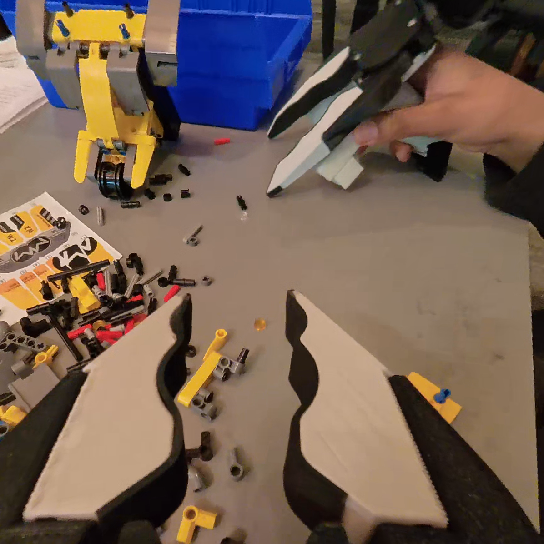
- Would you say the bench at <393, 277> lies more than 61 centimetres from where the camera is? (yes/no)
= No
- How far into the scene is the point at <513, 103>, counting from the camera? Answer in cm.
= 30.0
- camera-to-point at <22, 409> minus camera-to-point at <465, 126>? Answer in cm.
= -11.7
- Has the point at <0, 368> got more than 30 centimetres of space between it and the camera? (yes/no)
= No
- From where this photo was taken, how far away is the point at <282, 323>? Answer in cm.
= 24.9
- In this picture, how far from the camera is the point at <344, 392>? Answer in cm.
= 8.6
